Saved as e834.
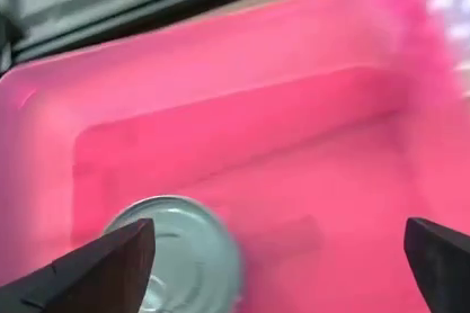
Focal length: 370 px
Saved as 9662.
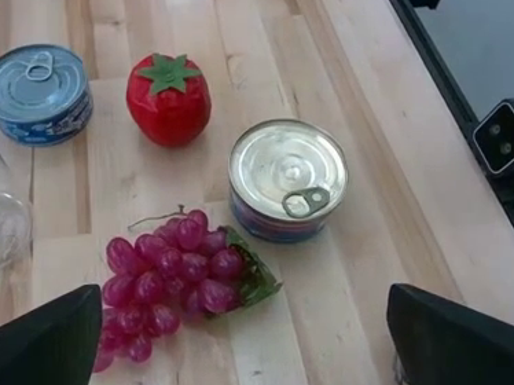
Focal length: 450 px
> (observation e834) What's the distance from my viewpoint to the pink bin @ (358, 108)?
Roughly 24.8 cm
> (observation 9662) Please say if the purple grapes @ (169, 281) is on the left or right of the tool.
Left
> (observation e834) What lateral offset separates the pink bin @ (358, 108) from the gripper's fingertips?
6.4 cm to the right
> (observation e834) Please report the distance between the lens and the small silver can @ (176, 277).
Roughly 19.6 cm
